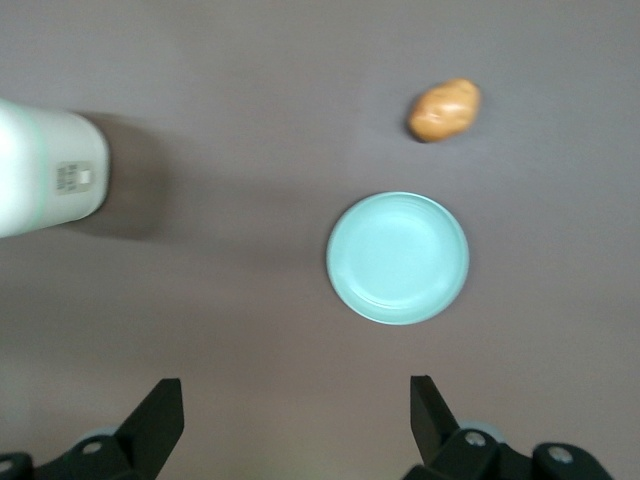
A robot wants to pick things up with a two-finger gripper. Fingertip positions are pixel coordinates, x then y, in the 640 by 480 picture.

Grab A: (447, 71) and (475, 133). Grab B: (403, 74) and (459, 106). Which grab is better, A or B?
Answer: A

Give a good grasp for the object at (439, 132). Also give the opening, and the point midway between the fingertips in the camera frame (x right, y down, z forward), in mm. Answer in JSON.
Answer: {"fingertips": [[429, 83], [456, 142]], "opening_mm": 85, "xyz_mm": [158, -169, 510]}

